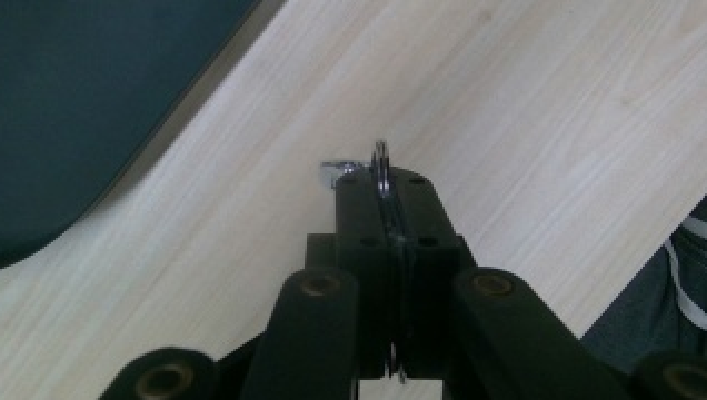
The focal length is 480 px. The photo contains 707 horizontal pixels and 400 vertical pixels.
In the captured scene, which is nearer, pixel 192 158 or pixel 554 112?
pixel 192 158

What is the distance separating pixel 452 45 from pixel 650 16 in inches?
3.90

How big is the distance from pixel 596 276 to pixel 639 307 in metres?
0.143

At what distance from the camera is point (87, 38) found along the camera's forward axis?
189 millimetres

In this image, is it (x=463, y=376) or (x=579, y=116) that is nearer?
(x=463, y=376)

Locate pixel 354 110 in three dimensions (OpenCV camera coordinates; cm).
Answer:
(0.0, -4.1, 21.5)

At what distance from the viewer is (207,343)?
0.228 metres

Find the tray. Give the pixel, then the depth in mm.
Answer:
(5,78), 187 mm

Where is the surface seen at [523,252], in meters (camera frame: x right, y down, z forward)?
(0.085, 0.026, 0.247)

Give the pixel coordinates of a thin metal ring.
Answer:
(379, 170)

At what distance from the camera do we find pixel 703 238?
1.153ft

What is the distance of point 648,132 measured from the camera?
244mm

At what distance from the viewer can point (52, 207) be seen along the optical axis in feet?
0.662

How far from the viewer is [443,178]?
0.230 meters

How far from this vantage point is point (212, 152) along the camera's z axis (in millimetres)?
208

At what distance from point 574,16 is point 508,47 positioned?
3.5 cm

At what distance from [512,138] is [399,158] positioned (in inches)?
2.21

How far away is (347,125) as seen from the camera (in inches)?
8.51

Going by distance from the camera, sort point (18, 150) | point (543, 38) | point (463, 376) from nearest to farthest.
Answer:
point (463, 376) → point (18, 150) → point (543, 38)
